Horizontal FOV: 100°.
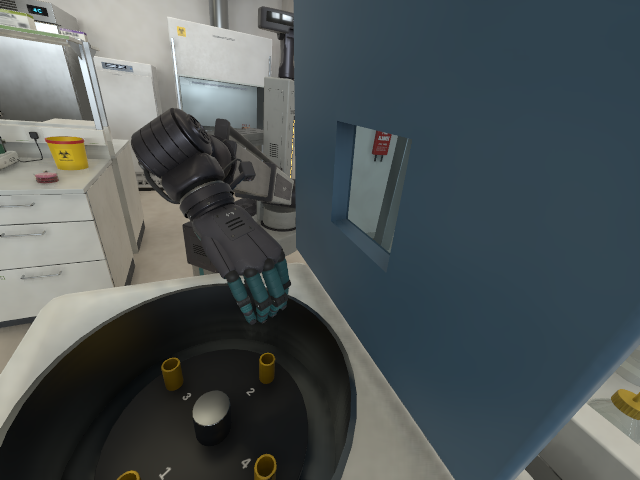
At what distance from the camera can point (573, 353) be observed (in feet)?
0.410

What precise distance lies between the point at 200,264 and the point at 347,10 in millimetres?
954

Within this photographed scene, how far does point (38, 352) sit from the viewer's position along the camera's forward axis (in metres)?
0.305

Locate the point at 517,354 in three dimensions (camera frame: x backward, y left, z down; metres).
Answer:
(-0.150, -0.111, 0.064)

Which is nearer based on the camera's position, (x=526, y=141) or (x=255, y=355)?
(x=526, y=141)

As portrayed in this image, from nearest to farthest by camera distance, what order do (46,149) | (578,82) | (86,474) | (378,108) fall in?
(578,82) → (378,108) → (86,474) → (46,149)

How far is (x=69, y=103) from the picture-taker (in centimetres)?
305.2

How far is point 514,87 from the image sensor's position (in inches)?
5.05

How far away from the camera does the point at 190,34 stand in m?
3.219

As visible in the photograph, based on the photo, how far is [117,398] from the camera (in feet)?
1.272

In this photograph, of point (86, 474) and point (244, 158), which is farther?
point (244, 158)

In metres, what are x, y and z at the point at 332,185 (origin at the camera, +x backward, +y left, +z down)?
(-0.326, -0.015, -0.066)

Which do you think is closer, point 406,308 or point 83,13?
point 406,308

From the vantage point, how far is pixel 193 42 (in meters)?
3.264

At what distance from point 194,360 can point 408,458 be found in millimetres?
340

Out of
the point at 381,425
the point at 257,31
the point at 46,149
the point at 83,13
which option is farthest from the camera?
the point at 257,31

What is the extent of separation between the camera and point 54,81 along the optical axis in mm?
2926

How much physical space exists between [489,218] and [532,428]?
0.119 metres

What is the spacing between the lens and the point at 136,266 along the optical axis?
2.317 m

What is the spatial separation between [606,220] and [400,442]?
265 mm

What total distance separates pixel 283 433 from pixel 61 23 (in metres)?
4.500

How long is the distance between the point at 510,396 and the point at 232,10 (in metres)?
5.214

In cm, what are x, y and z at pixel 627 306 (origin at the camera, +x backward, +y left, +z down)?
(-10.5, -12.1, 2.6)
